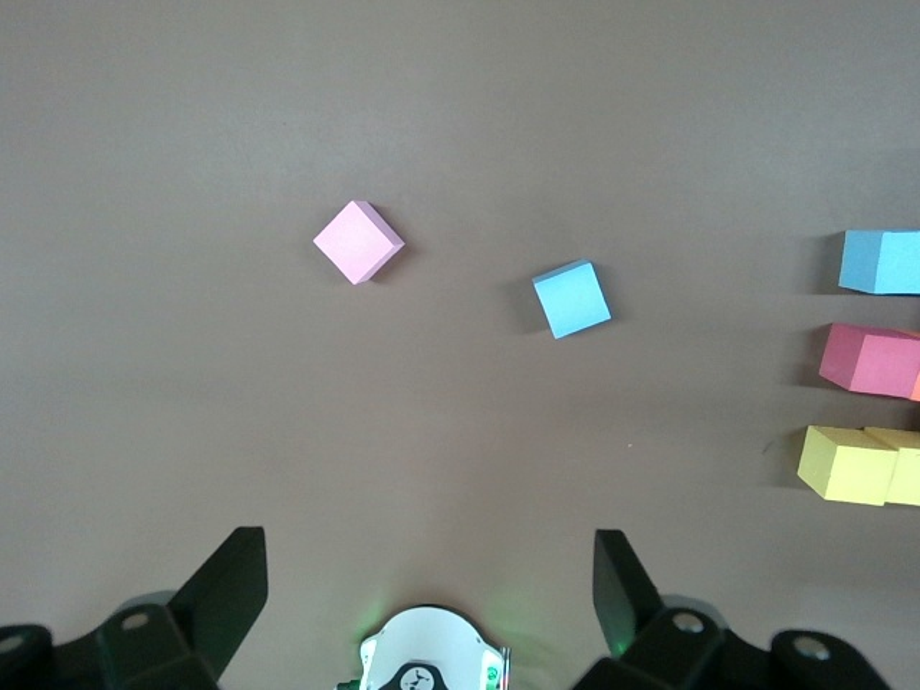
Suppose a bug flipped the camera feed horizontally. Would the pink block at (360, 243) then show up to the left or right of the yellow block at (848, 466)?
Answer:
right
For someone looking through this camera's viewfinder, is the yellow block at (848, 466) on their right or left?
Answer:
right
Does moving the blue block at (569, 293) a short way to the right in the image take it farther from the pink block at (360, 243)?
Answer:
yes
